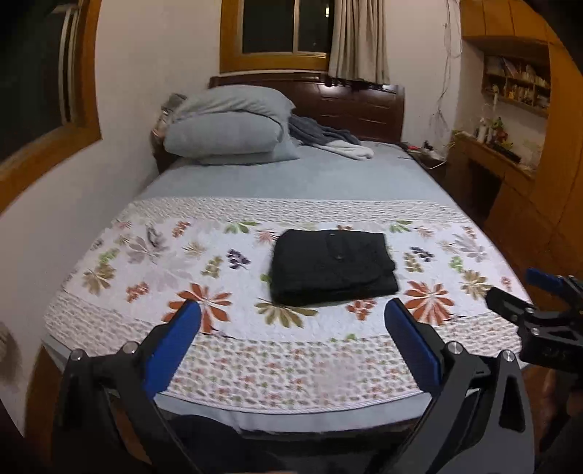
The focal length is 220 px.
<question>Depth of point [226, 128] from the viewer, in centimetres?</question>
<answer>105.7 cm</answer>
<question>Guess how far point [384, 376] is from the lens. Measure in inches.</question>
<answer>14.7 in</answer>
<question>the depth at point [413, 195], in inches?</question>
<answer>38.9 in</answer>
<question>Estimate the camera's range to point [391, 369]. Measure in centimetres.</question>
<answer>38.4 cm</answer>
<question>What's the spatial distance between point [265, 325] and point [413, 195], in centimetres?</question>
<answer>93.2 cm</answer>
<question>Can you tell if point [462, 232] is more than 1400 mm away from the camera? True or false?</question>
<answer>false</answer>
